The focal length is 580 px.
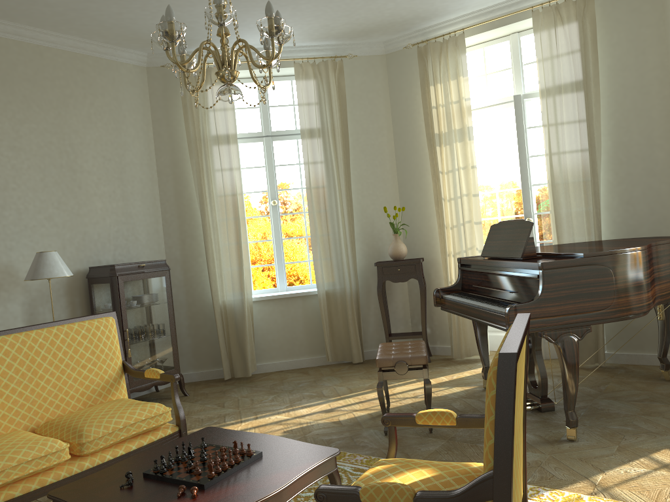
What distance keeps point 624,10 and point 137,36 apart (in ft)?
15.0

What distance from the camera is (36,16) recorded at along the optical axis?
5.04 meters

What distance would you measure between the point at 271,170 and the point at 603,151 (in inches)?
139

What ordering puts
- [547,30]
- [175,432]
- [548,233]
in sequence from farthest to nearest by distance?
[548,233], [547,30], [175,432]

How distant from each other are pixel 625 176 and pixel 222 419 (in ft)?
13.8

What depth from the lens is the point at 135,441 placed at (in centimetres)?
322

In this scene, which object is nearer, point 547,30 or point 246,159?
point 547,30

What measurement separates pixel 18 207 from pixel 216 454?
3748 mm

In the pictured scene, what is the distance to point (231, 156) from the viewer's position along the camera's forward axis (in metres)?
6.23

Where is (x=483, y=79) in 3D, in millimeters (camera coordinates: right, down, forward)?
(1625, -1883, 6363)

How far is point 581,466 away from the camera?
330 centimetres

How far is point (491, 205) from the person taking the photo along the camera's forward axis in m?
6.42

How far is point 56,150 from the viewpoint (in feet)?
18.0

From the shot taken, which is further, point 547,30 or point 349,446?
point 547,30

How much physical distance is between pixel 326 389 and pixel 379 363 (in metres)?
1.61

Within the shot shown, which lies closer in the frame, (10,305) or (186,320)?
(10,305)

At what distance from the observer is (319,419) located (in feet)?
15.2

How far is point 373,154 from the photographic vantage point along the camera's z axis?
6.69 meters

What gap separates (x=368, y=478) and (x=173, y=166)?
199 inches

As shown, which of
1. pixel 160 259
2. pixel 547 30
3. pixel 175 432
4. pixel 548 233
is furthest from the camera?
pixel 160 259

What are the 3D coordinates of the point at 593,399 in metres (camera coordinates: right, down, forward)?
(2.00, 1.14, 4.48)

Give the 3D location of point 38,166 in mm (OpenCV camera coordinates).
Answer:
(-2722, -779, 5334)

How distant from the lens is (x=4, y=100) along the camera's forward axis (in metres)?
5.13
